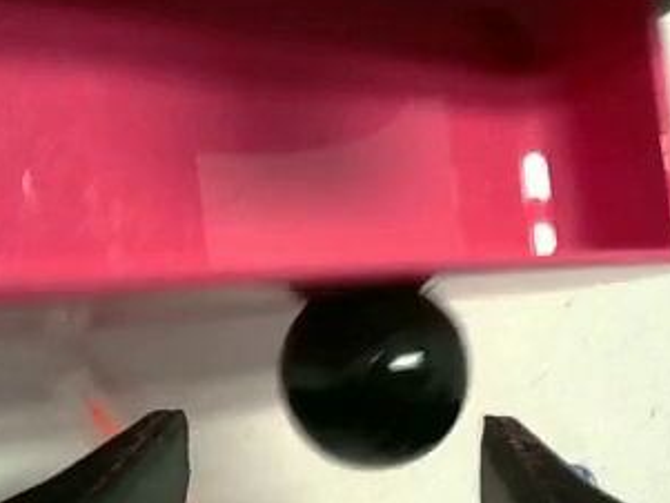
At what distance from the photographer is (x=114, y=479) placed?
108mm

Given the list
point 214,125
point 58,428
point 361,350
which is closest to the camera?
point 361,350

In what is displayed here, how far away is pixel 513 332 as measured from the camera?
0.307 metres

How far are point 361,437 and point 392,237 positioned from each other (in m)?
0.056

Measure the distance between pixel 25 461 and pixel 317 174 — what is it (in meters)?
0.094

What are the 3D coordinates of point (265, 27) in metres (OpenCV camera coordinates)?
(-0.012, -0.040, 0.164)

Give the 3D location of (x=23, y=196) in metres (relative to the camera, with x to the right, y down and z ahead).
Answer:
(-0.047, -0.008, 0.133)

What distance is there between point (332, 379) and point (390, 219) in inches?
2.16

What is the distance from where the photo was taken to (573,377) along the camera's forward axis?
0.325m

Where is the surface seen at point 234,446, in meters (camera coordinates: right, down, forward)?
(-0.026, 0.052, 0.229)

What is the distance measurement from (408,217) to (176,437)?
6.8 centimetres

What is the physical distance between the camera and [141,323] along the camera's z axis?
0.219 meters

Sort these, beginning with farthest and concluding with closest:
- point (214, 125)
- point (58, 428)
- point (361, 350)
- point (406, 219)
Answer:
1. point (58, 428)
2. point (406, 219)
3. point (214, 125)
4. point (361, 350)

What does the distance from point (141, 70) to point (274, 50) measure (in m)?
0.028

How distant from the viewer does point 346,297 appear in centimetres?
13.4

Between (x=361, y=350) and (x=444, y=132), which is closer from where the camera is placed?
(x=361, y=350)

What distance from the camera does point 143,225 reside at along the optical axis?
0.145m

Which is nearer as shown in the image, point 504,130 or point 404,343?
point 404,343

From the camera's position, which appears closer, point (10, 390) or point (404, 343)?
point (404, 343)

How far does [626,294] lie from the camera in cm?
35.6

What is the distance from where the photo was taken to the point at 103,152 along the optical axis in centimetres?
14.3

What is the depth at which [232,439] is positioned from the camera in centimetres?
22.9

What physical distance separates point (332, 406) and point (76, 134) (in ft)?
0.192
